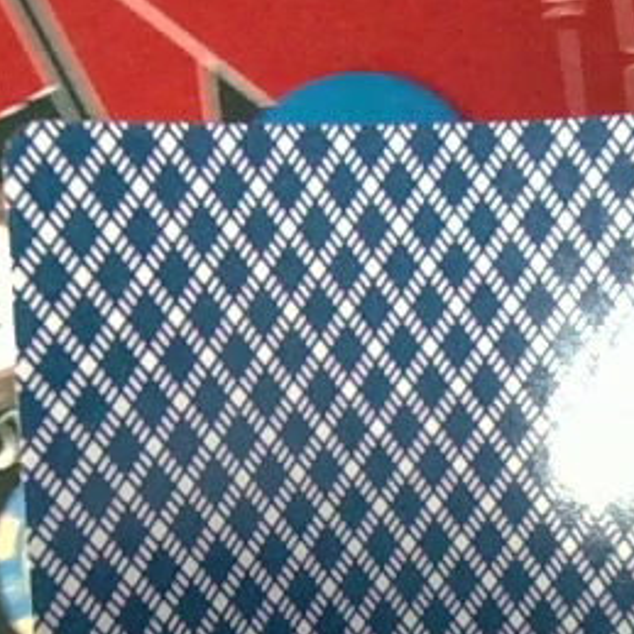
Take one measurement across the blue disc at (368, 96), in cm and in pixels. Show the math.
True size ≈ 2.8 cm
Edge pixels: (282, 98), (436, 96)
Size in the image = √((436 - 282)² + (98 - 96)²) = 154 px
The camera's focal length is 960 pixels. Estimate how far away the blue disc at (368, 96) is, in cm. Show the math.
Depth = focal length · true size / size in the image = 960 · 2.8 / 154 = 17.5 cm
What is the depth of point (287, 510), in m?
0.071
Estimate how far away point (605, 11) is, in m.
0.169
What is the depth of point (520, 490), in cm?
7.0
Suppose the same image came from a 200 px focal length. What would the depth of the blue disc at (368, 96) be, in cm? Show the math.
Depth = focal length · true size / size in the image = 200 · 2.8 / 154 = 3.6 cm
